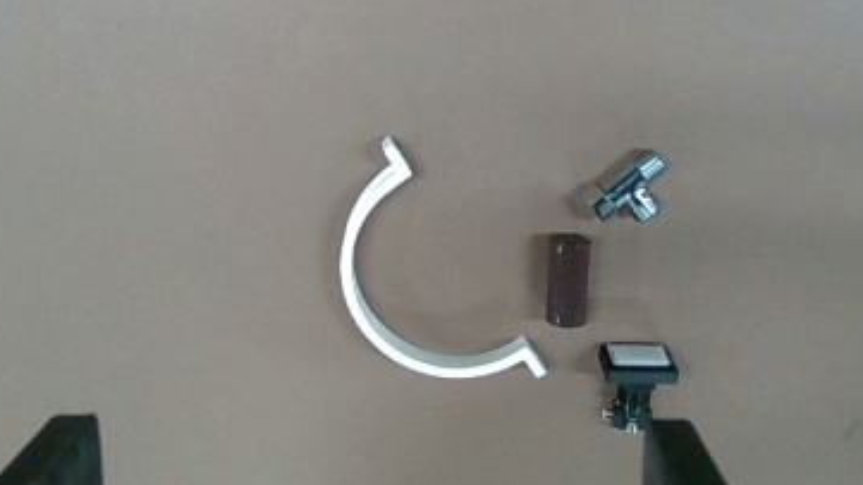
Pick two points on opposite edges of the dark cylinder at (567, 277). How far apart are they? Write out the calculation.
True size ≈ 6.4 cm
Edges: (566, 326), (569, 235)
Apparent size = sqrt((569 - 566)^2 + (326 - 235)^2) = 91 px
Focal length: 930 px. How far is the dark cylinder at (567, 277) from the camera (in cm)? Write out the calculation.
Distance from the camera = focal length * true size / apparent size = 930 * 6.4 / 91 = 65.4 cm
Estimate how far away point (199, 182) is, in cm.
64.8
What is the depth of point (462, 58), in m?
0.640
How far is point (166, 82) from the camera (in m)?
0.636
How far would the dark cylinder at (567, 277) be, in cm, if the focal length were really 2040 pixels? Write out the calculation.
Distance from the camera = focal length * true size / apparent size = 2040 * 6.4 / 91 = 143.5 cm
